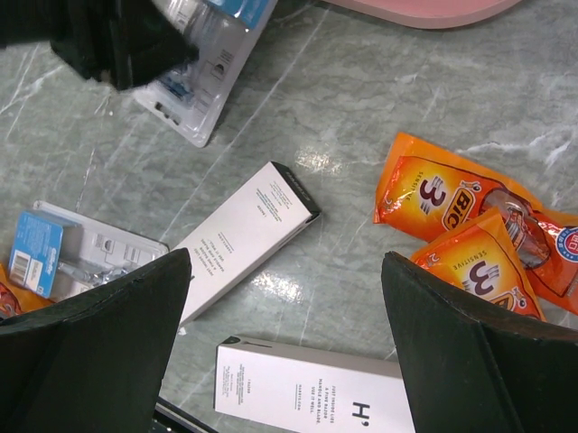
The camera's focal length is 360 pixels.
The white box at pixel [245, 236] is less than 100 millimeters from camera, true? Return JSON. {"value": false}
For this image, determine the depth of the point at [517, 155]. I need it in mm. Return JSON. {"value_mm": 261}
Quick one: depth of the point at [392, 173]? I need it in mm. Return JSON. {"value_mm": 273}
